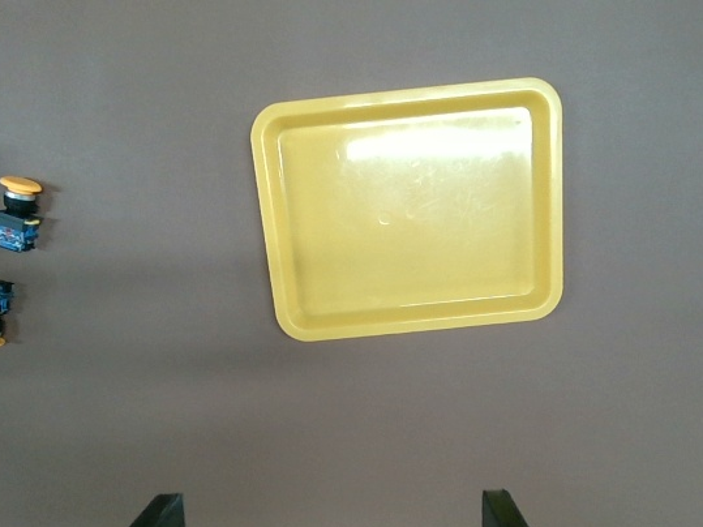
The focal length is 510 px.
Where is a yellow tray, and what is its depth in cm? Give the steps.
Position in the image: (411, 201)
Opposite edges: (263, 225), (561, 195)
Apparent size = √((561 − 263)² + (225 − 195)²) = 300 px
Physical size ≈ 33.2 cm
Depth = focal length × physical size ÷ apparent size = 510 × 33.2 ÷ 300 = 56.4 cm
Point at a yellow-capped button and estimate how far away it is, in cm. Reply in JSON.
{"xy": [17, 185], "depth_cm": 54.8}
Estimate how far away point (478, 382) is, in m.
0.631
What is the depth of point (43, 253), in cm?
59.5
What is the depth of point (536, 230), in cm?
58.5
